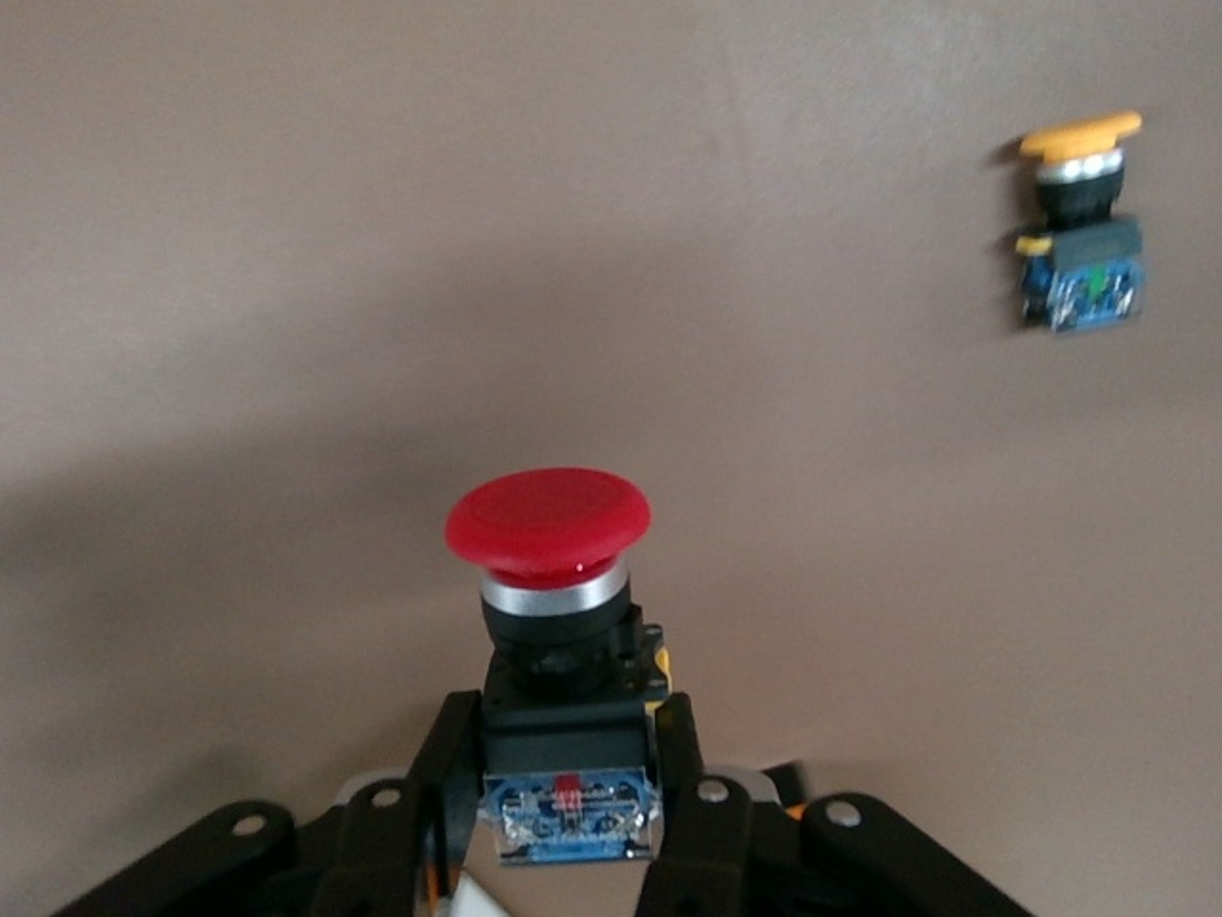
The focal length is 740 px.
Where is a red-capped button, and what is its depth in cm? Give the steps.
Position in the image: (545, 526)
Edge pixels: (445, 529), (646, 529)
Size in pixels = 646 − 445 = 201 px
Actual size ≈ 3.7 cm
Distance = focal length × actual size ÷ size in pixels = 740 × 3.7 ÷ 201 = 13.6 cm
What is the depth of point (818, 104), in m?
0.29
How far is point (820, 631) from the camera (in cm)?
37.5
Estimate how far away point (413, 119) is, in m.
0.30
